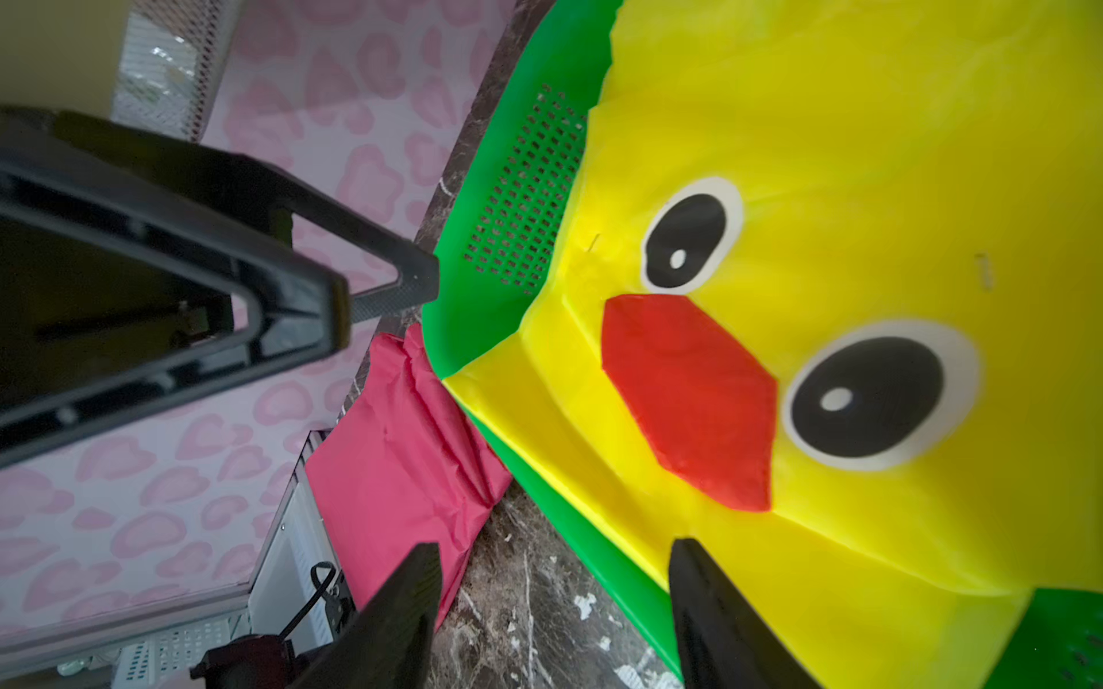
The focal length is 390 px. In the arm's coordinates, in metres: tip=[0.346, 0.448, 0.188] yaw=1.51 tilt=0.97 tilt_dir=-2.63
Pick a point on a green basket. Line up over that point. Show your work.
Green basket: at (496, 245)
Going straight down, the gripper lands at: (678, 530)
Gap right in the image ≈ -0.129 m
Gap up in the image ≈ 0.177 m
Image right, in the arm's axes = (cos(yaw), sin(yaw)) = (cos(1.51), sin(1.51)) = (0.061, 0.998)
Image up, in the arm's axes = (-sin(yaw), cos(yaw)) = (-0.998, 0.061)
Move = gap right × image right + gap up × image up = -0.129 × (0.061, 0.998) + 0.177 × (-0.998, 0.061) = (-0.185, -0.118) m
Goal = tip + move = (0.346, 0.448) + (-0.185, -0.118) = (0.161, 0.330) m
Length of the move = √((-0.185)² + (-0.118)²) = 0.219 m
Already lined up (within 0.02 m)? 0.219 ≥ 0.02, so no
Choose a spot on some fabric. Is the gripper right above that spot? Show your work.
Fabric: at (408, 477)
Going straight down, the gripper lands at: (678, 530)
Gap right in the image ≈ -0.273 m
Gap up in the image ≈ 0.017 m
Image right, in the arm's axes = (cos(yaw), sin(yaw)) = (cos(1.51), sin(1.51)) = (0.061, 0.998)
Image up, in the arm's axes = (-sin(yaw), cos(yaw)) = (-0.998, 0.061)
Move = gap right × image right + gap up × image up = -0.273 × (0.061, 0.998) + 0.017 × (-0.998, 0.061) = (-0.034, -0.271) m
Goal = tip + move = (0.346, 0.448) + (-0.034, -0.271) = (0.312, 0.177) m
Length of the move = √((-0.034)² + (-0.271)²) = 0.273 m
Lined up (within 0.02 m)? 0.273 ≥ 0.02, so no
